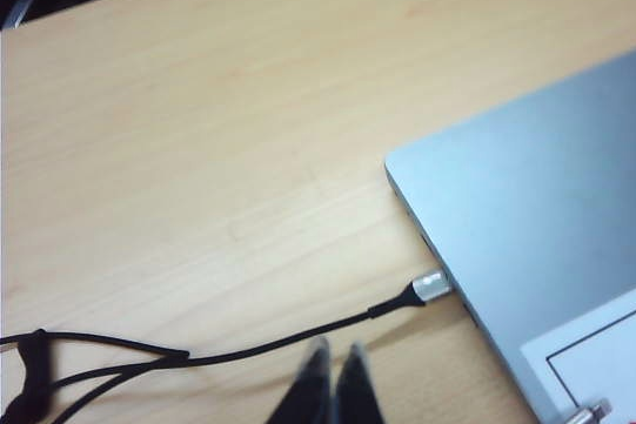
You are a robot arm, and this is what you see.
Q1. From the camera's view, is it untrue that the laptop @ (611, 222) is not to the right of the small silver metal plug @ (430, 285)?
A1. yes

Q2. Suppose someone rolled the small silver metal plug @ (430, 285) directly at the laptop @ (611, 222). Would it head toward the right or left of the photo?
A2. right

